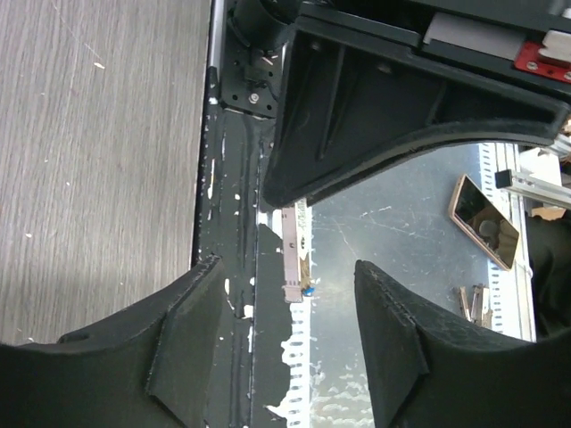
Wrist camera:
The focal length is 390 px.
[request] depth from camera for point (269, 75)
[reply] ~427 millimetres
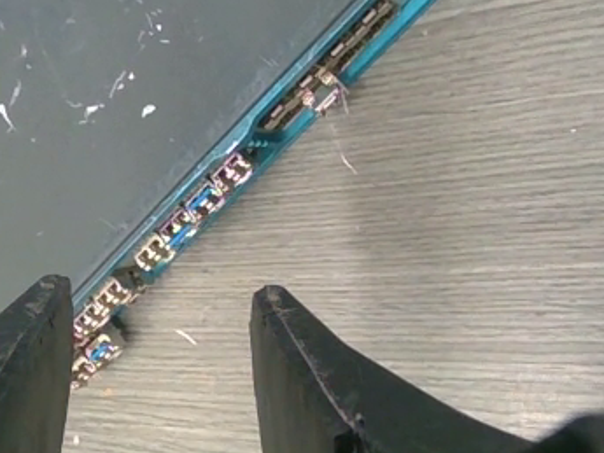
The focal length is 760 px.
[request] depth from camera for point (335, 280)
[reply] ~279 millimetres
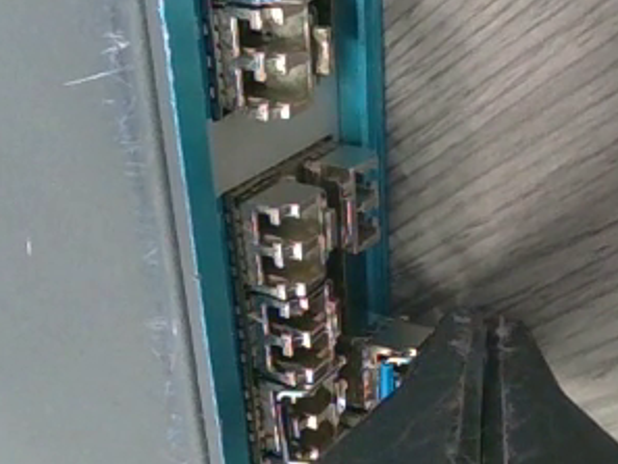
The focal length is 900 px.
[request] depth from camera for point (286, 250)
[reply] ~122 millimetres
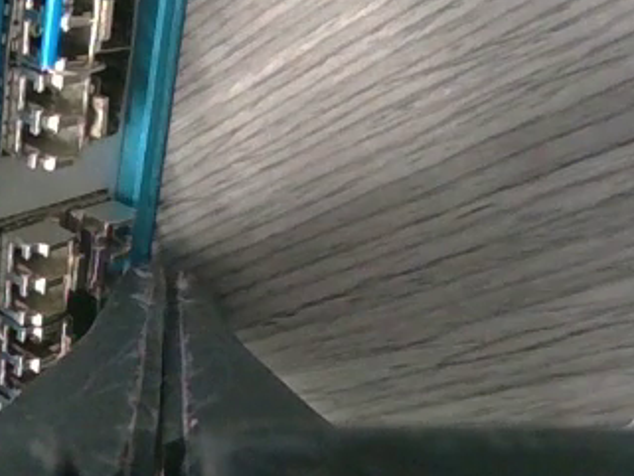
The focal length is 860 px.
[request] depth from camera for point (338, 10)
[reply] ~120 millimetres
